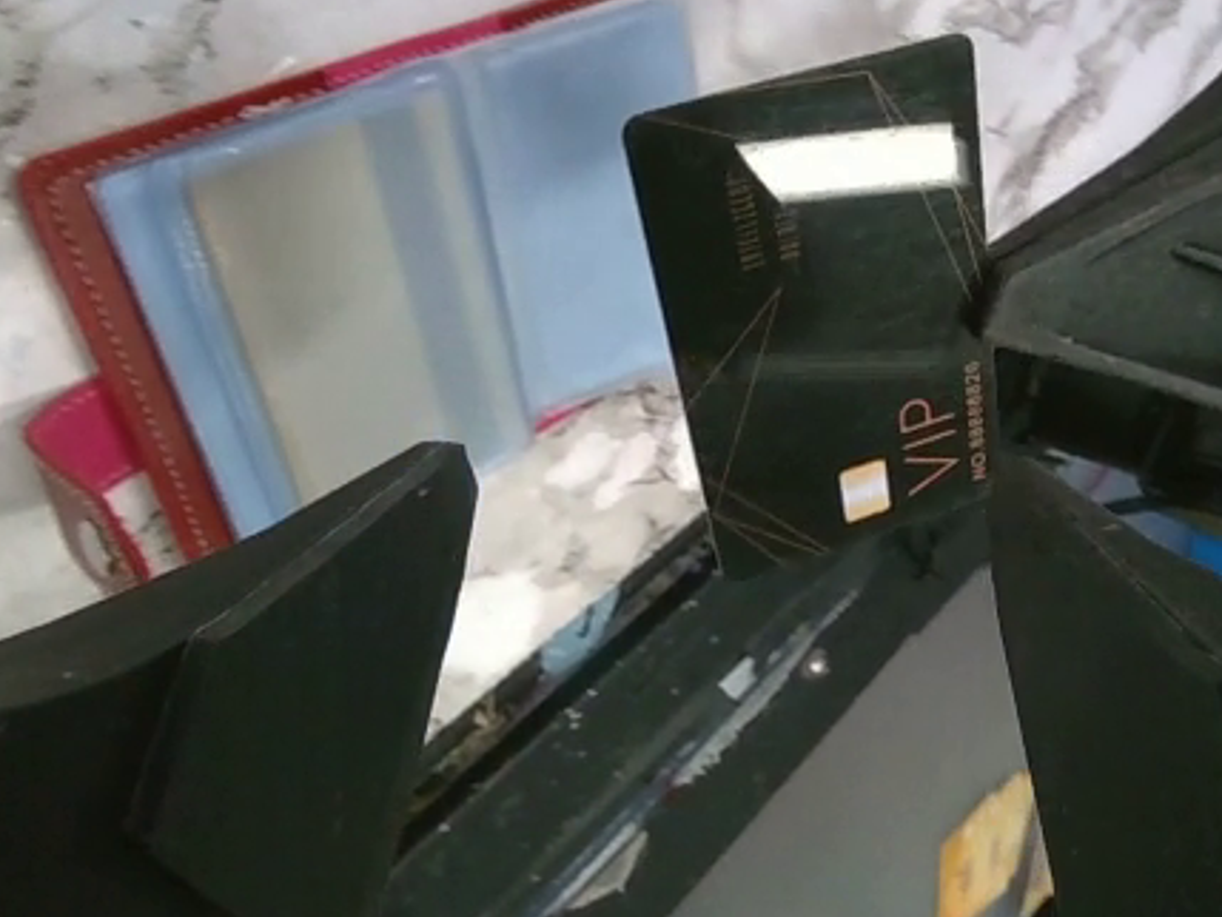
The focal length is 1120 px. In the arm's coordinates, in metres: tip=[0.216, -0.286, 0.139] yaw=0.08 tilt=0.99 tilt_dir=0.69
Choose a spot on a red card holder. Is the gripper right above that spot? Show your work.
Red card holder: at (109, 431)
Where the gripper would land: (276, 310)
Error right in the picture ≈ -0.032 m
Error up in the picture ≈ -0.018 m
Picture right, in the arm's axes = (cos(yaw), sin(yaw)) = (cos(0.08), sin(0.08)) = (0.997, 0.080)
Picture up, in the arm's axes = (-sin(yaw), cos(yaw)) = (-0.080, 0.997)
Move = error right * picture right + error up * picture up = -0.032 * (0.997, 0.080) + (-0.018) * (-0.080, 0.997) = (-0.030, -0.021) m
Target = tip + move = (0.216, -0.286) + (-0.030, -0.021) = (0.186, -0.307) m
Length of the move = sqrt((-0.030)^2 + (-0.021)^2) = 0.037 m
Lined up (within 0.02 m)? 0.037 >= 0.02, so no
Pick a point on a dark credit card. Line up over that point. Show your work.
Dark credit card: at (810, 209)
Where the gripper would land: (276, 310)
Error right in the picture ≈ 0.029 m
Error up in the picture ≈ 0.030 m
Picture right, in the arm's axes = (cos(yaw), sin(yaw)) = (cos(0.08), sin(0.08)) = (0.997, 0.080)
Picture up, in the arm's axes = (-sin(yaw), cos(yaw)) = (-0.080, 0.997)
Move = error right * picture right + error up * picture up = 0.029 * (0.997, 0.080) + 0.030 * (-0.080, 0.997) = (0.027, 0.032) m
Target = tip + move = (0.216, -0.286) + (0.027, 0.032) = (0.243, -0.254) m
Length of the move = sqrt(0.027^2 + 0.032^2) = 0.042 m
Lined up already (within 0.02 m)? 0.042 >= 0.02, so no
